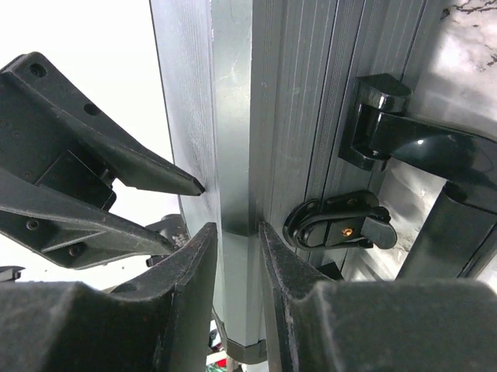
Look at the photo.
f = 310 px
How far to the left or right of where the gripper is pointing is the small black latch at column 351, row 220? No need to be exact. About 0.06 m right.
